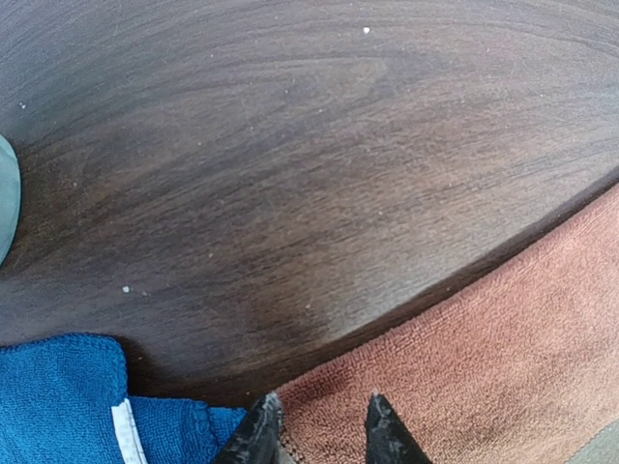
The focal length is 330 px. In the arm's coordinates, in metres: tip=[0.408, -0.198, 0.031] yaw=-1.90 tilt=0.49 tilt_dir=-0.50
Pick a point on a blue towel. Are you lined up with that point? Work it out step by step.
Blue towel: at (63, 384)
Spot straight below the gripper: (317, 393)
Offset right in the image ≈ -0.098 m
Offset up in the image ≈ -0.003 m
Image right, in the arm's axes = (cos(yaw), sin(yaw)) = (cos(-1.90), sin(-1.90)) = (-0.323, -0.946)
Image up, in the arm's axes = (-sin(yaw), cos(yaw)) = (0.946, -0.323)
Move = offset right × image right + offset up × image up = -0.098 × (-0.323, -0.946) + (-0.003) × (0.946, -0.323) = (0.029, 0.094) m
New position = tip + move = (0.408, -0.198) + (0.029, 0.094) = (0.437, -0.104) m
Distance to move = √(0.029² + 0.094²) = 0.098 m
Lined up (within 0.02 m)? 0.098 ≥ 0.02, so no
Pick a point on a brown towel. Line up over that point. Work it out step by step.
Brown towel: at (501, 376)
Spot straight below the gripper: (317, 393)
Offset right in the image ≈ 0.077 m
Offset up in the image ≈ -0.003 m
Image right, in the arm's axes = (cos(yaw), sin(yaw)) = (cos(-1.90), sin(-1.90)) = (-0.323, -0.946)
Image up, in the arm's axes = (-sin(yaw), cos(yaw)) = (0.946, -0.323)
Move = offset right × image right + offset up × image up = 0.077 × (-0.323, -0.946) + (-0.003) × (0.946, -0.323) = (-0.028, -0.072) m
New position = tip + move = (0.408, -0.198) + (-0.028, -0.072) = (0.380, -0.270) m
Distance to move = √((-0.028)² + (-0.072)²) = 0.077 m
Lined up before the move (within 0.02 m)? 0.077 ≥ 0.02, so no
